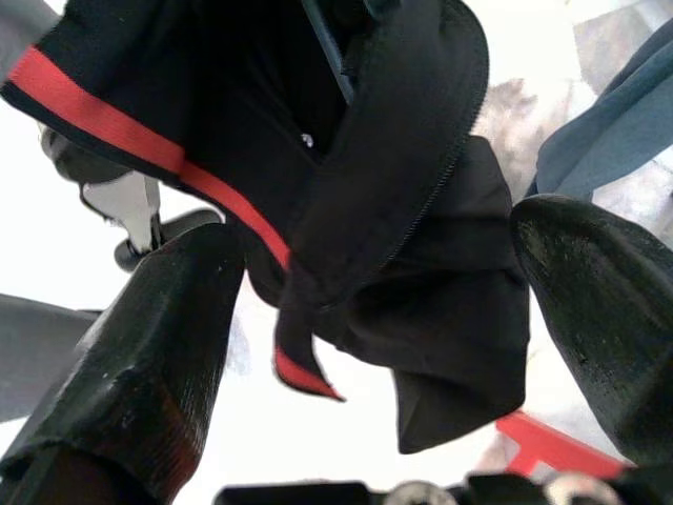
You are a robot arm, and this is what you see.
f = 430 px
What's the distance from my viewpoint to the spot at pixel (203, 407)?
A. 7.1 cm
B. 1.6 cm
C. 15.0 cm
D. 3.3 cm
Answer: A
For this image, determine the depth of the spot at pixel (362, 402).
A. 48.0 cm
B. 70.5 cm
Answer: B
Check: the spot at pixel (375, 412) nearer than 50 cm to camera?
A. Yes
B. No
Answer: B
How far does the spot at pixel (161, 355) sit from the spot at pixel (655, 396)?
A. 7.2 cm
B. 12.9 cm
Answer: A
